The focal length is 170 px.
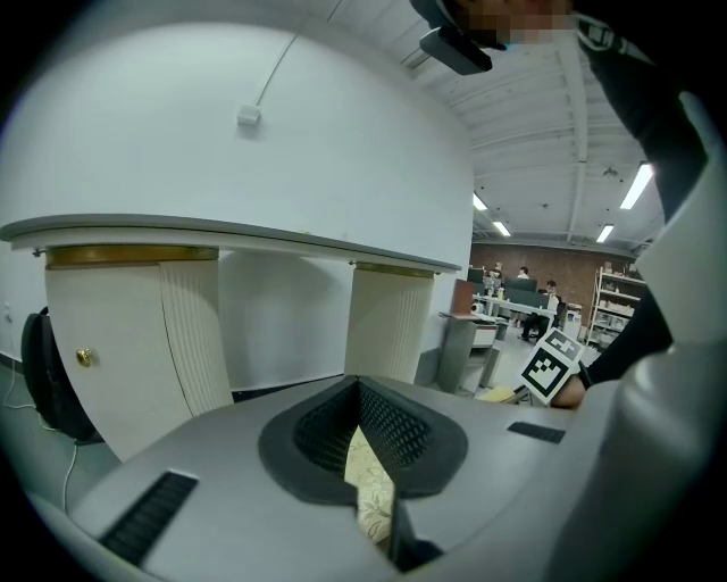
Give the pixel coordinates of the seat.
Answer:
(368, 477)

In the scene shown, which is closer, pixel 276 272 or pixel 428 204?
pixel 276 272

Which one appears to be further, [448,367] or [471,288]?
[471,288]

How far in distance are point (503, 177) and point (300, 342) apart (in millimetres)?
3597

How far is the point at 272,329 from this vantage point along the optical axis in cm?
70.2

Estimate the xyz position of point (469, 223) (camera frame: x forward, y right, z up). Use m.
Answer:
(1.441, 1.060, 0.674)

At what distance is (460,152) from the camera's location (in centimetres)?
123.0

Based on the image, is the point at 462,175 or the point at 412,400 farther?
the point at 462,175

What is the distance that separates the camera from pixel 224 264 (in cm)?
55.8

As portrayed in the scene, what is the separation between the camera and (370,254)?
30.1 cm

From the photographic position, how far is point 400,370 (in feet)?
1.70

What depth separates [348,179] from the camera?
2.445 ft

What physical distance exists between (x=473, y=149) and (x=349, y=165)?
87.58 inches

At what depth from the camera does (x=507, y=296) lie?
8.243ft

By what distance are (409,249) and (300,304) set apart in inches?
28.58

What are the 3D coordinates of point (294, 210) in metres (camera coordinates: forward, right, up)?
(0.653, -0.275, 0.342)

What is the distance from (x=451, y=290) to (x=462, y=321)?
305mm

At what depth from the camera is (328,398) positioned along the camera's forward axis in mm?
80
